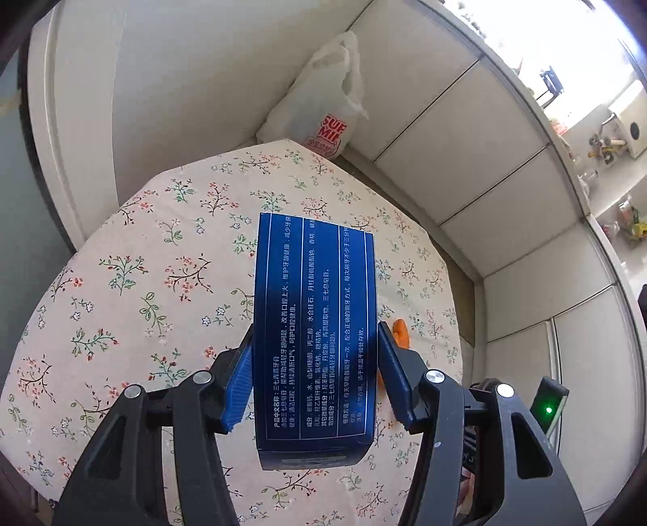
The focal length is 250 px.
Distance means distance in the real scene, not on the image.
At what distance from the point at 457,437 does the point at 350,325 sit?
0.070 metres

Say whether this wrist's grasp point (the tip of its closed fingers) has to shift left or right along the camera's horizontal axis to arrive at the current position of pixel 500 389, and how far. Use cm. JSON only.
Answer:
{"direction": "right", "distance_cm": 6.4}

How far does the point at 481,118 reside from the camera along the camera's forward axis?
61.9cm

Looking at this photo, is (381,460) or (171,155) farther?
(171,155)

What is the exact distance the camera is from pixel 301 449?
3.48 inches

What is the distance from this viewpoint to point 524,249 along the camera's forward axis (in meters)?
0.873

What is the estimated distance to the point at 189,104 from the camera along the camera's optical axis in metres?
0.355

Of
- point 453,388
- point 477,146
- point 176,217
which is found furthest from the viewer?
point 477,146

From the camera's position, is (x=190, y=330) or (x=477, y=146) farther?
(x=477, y=146)

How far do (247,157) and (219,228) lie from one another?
15.2 cm

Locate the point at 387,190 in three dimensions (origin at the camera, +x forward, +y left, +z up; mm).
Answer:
(1006, -297, 330)

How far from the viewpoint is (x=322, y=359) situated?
0.342ft

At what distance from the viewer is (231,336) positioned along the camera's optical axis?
0.235 metres

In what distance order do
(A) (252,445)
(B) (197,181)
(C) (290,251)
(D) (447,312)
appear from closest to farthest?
(C) (290,251)
(A) (252,445)
(B) (197,181)
(D) (447,312)

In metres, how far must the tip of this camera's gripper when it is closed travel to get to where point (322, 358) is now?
0.027

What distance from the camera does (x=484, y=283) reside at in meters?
1.068

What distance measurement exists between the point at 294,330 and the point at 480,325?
1.181 meters

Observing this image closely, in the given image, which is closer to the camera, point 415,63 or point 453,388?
point 453,388

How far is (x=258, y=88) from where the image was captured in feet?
1.706

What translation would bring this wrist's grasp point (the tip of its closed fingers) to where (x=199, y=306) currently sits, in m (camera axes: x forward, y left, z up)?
(0.100, 0.120, -0.004)

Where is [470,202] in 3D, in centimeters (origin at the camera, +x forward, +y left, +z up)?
(87.0, -62.6, 27.0)

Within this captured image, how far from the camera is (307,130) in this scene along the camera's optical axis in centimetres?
69.8

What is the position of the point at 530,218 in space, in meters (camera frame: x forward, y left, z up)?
(0.767, -0.913, 0.213)

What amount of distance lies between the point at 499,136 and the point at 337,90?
0.602 metres

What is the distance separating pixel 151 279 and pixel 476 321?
4.135ft

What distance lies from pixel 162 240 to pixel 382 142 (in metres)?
0.876

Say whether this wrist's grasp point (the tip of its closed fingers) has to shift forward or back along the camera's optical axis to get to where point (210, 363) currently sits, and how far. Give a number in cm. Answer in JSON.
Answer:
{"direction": "forward", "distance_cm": 8.1}
